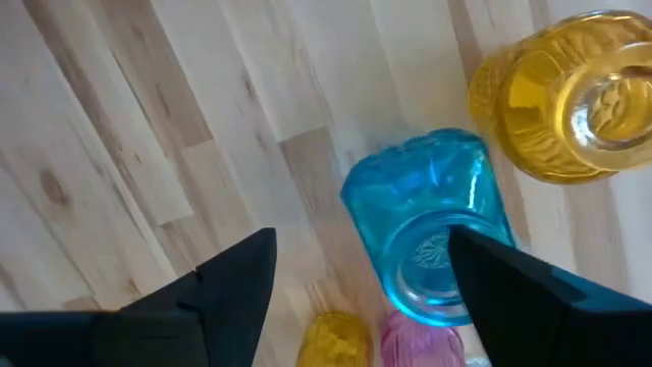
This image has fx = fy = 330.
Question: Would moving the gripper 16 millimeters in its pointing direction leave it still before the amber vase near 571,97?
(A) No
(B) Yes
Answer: (B) Yes

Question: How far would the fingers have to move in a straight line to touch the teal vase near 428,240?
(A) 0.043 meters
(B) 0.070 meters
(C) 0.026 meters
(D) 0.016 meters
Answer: (C) 0.026 meters

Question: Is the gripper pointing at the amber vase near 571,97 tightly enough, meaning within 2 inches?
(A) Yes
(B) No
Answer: (B) No

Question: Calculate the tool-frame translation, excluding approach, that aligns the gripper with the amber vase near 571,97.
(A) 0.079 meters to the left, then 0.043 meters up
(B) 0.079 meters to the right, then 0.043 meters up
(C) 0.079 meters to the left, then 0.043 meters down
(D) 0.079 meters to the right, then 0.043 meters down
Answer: (B) 0.079 meters to the right, then 0.043 meters up

